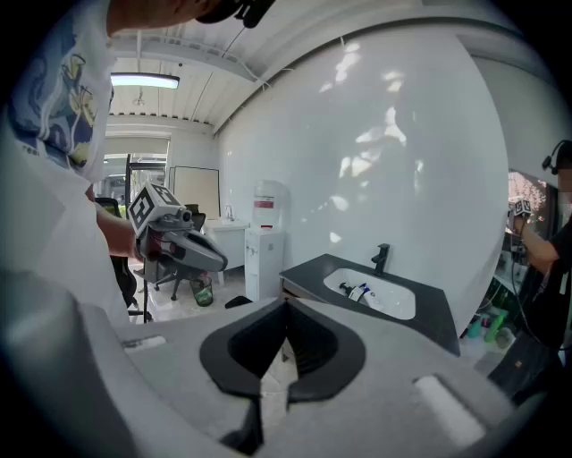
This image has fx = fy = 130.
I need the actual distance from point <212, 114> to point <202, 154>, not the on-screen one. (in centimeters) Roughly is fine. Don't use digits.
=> Ninety centimetres
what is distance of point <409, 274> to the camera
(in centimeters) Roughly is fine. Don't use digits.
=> Sixty centimetres
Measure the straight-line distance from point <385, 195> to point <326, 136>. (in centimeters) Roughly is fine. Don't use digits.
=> Sixty-one centimetres
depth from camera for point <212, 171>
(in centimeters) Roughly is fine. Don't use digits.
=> Two hundred sixty centimetres
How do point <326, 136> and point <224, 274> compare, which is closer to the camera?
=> Point <326, 136>
